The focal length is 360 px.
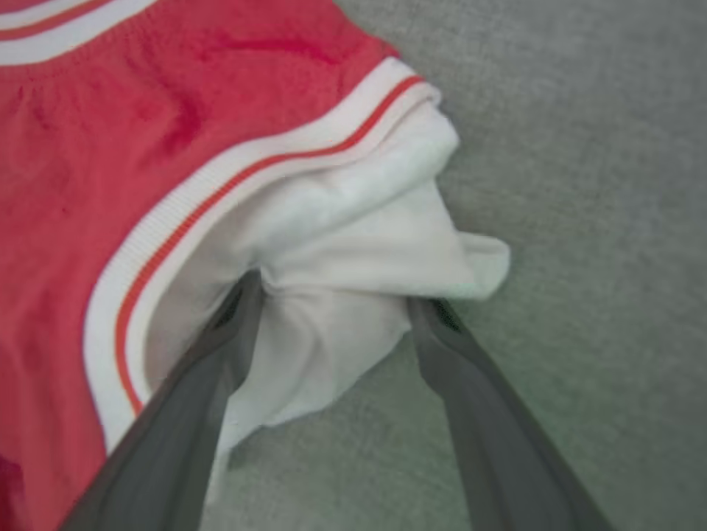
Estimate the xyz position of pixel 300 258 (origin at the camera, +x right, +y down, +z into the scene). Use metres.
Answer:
(-0.014, -0.002, 0.094)

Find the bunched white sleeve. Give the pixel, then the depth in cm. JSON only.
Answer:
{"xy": [361, 244], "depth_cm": 9.2}

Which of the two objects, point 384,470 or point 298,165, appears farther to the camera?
point 384,470

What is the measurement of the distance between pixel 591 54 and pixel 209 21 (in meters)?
0.106

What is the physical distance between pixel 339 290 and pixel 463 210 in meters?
0.040

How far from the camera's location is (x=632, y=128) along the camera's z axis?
3.74 inches

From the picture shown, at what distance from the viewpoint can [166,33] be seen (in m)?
0.101

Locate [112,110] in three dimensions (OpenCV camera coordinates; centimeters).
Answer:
(-7.3, -4.7, 10.2)

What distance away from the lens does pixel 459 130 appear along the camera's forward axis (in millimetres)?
99

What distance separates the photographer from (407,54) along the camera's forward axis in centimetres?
9.9

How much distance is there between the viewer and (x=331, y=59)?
0.096 meters

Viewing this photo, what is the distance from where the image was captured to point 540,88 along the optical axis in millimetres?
97

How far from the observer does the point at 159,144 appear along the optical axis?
9.6cm

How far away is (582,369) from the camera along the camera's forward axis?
3.89 inches

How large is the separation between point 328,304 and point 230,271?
27 mm

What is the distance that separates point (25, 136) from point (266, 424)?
12.1 centimetres

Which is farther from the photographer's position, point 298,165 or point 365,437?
point 365,437
